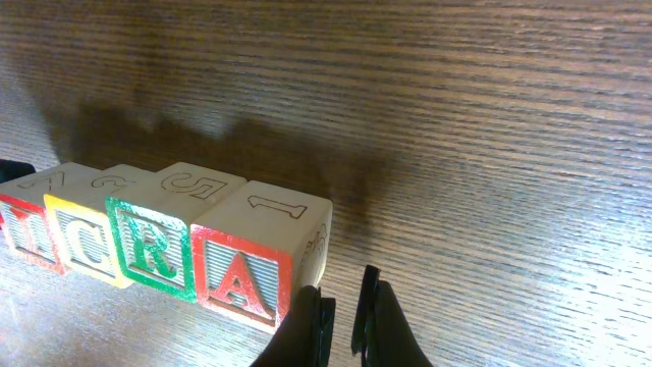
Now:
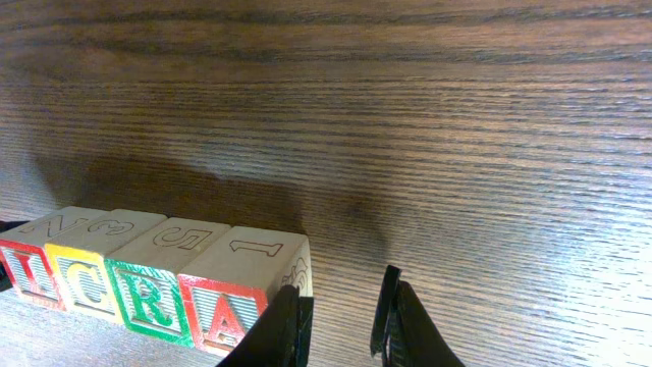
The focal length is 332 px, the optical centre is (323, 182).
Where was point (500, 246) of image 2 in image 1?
[554, 210]
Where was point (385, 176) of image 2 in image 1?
[433, 123]
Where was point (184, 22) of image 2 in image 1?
out of view
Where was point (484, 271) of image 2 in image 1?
[530, 237]
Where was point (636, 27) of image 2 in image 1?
out of view
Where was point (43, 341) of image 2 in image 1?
[33, 285]
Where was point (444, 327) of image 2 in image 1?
[473, 296]
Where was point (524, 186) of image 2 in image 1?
[596, 142]
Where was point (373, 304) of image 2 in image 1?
[397, 266]
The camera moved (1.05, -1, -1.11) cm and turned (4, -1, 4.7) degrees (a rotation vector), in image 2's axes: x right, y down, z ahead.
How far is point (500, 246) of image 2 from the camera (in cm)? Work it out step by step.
Same point in image 1: (554, 210)
Lens distortion: small
Corrected for the turn = (554, 210) rotated by (-4, 1, -4.7) degrees = (567, 214)
Shift in x = 567 − 500 = 67 px
Pixels from centre = 567 − 323 = 244 px
Depth = (focal length × move right − pixels from centre × move ahead) ÷ shift = (332 × 1.05 − 244 × (-1.11)) ÷ 67 = (348.6 − (-270.84)) ÷ 67 = 619.44 ÷ 67 = 9.2 cm
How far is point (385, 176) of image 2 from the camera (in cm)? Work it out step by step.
Same point in image 1: (433, 123)
Lens distortion: small
Corrected for the turn = (433, 123) rotated by (-4, 1, -4.7) degrees = (434, 137)
Shift in x = 434 − 385 = 49 px
Pixels from centre = 434 − 323 = 111 px
Depth = (focal length × move right − pixels from centre × move ahead) ÷ shift = (332 × 1.05 − 111 × (-1.11)) ÷ 49 = (348.6 − (-123.21)) ÷ 49 = 471.81 ÷ 49 = 9.6 cm
